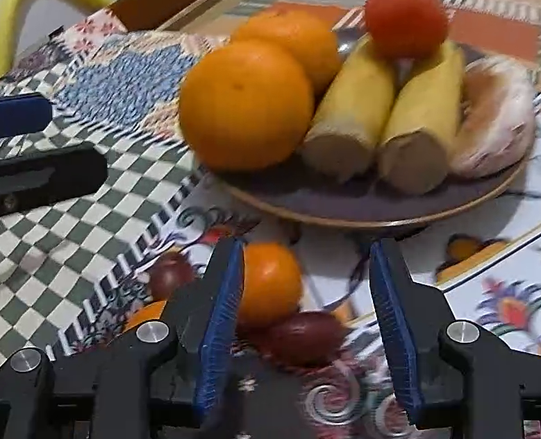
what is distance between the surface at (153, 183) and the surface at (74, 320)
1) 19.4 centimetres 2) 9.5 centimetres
2) 9.5 centimetres
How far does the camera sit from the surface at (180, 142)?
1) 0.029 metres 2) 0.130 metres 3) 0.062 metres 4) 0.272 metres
4) 0.272 metres
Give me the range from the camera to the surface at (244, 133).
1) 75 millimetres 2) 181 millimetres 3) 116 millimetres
2) 181 millimetres
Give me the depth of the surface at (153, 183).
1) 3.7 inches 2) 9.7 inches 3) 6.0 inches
2) 9.7 inches
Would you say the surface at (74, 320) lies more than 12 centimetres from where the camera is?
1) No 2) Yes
2) Yes
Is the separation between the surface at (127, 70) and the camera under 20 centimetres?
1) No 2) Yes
1) No
